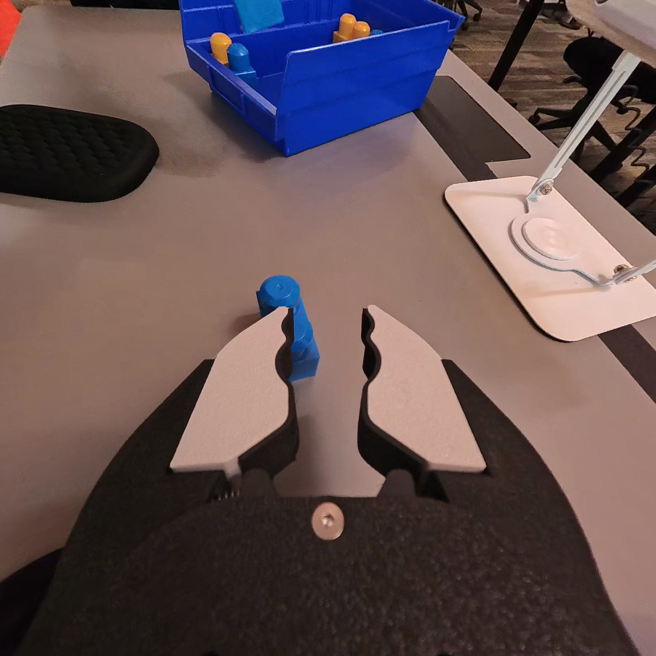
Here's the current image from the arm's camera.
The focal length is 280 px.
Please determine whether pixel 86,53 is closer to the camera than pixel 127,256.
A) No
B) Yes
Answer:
A)
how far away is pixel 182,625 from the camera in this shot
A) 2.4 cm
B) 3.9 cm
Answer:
B)
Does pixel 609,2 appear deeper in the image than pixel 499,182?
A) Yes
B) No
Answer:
B)
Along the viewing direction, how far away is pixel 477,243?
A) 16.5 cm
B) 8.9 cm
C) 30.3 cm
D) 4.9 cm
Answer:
C)
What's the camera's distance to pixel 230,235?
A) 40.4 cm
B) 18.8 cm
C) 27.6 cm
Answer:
C)
